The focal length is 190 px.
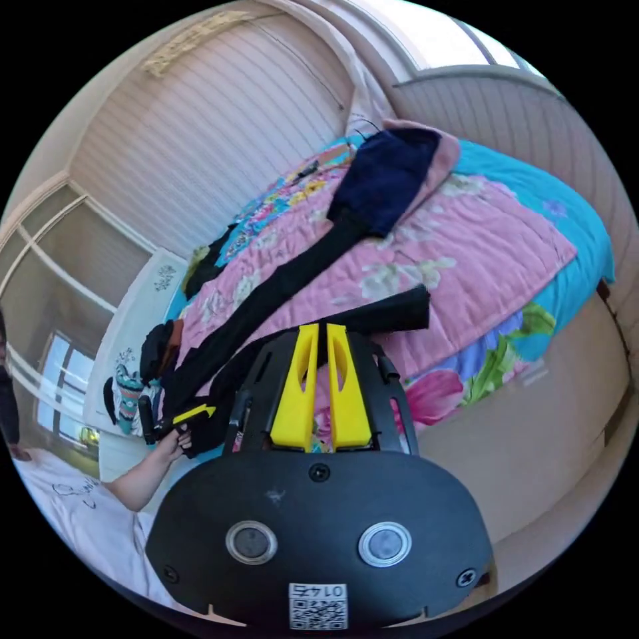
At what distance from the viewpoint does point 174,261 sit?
1.758 m

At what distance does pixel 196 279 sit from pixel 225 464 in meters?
1.507

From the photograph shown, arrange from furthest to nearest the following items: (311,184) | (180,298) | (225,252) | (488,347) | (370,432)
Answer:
(180,298) → (225,252) → (311,184) → (488,347) → (370,432)

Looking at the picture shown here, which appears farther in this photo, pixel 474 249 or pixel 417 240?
pixel 417 240

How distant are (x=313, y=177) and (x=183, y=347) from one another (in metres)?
1.190

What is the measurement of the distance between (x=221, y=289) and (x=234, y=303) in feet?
0.668

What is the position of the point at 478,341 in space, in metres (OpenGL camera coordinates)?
(0.212, -0.020, -0.199)

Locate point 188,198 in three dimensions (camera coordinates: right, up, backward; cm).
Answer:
(-138.5, 133.6, -137.4)

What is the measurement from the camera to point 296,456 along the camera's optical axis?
4.8 cm

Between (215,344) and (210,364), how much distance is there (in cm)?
6.8

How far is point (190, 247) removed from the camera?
1.835 meters

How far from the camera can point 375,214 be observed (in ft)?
1.233

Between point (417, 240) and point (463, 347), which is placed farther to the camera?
point (417, 240)

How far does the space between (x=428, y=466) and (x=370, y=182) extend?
1.779 feet

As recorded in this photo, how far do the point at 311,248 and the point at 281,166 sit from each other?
167.9 cm

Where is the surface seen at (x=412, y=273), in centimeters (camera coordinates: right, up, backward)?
(15.6, 9.0, -29.0)

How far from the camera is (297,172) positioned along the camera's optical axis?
117.2 centimetres

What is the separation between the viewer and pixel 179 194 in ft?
4.273

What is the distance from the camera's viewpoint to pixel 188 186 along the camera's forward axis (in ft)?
4.201

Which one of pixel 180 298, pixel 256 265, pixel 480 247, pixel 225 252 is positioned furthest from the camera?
pixel 180 298

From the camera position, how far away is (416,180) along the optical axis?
324mm

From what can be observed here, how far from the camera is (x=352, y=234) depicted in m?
0.404

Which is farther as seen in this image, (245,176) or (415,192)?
(245,176)
